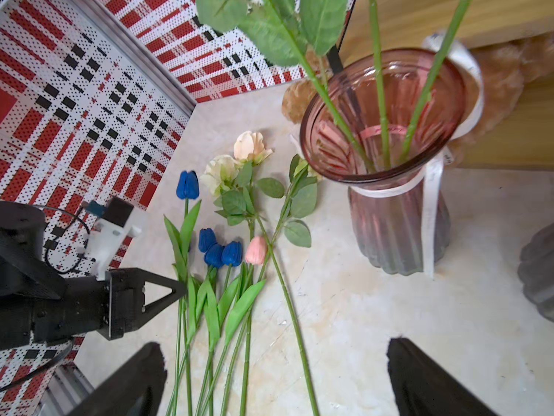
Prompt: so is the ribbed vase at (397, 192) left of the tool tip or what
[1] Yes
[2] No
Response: [2]

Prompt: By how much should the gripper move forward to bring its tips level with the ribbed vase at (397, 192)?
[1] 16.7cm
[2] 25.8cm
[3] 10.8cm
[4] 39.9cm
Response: [3]

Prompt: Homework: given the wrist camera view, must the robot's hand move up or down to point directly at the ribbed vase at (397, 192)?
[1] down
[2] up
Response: [2]

